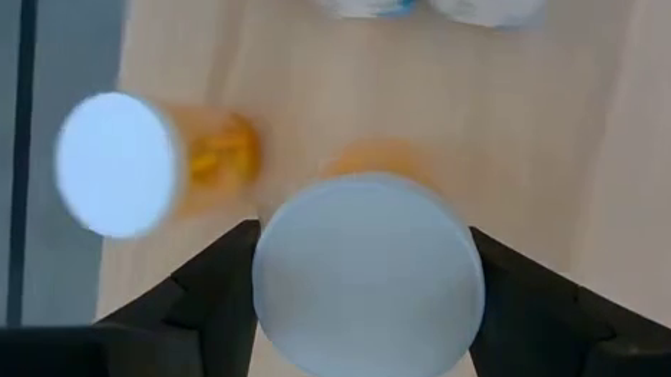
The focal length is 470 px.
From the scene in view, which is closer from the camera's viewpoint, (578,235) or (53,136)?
(578,235)

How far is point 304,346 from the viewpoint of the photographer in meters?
0.088

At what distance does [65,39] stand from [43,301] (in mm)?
828

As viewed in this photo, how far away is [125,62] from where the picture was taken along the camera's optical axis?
20.5cm

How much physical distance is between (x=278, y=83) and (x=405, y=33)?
0.176ft

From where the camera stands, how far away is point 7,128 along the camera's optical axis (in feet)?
4.717

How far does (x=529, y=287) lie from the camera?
7.5 centimetres

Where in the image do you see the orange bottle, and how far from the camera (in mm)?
[370,281], 84 mm

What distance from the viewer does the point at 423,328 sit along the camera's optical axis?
0.084 m

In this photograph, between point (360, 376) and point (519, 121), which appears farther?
point (519, 121)

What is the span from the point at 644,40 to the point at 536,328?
27.9 centimetres

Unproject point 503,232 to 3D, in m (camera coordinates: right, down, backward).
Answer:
(0.061, 0.016, -0.172)

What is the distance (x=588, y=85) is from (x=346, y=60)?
187mm

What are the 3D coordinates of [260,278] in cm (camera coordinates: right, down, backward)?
(-1.4, 1.7, -8.6)

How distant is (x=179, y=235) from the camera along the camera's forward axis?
8.25 inches

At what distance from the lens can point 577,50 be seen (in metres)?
0.286

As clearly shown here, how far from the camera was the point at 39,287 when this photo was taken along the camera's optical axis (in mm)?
1465
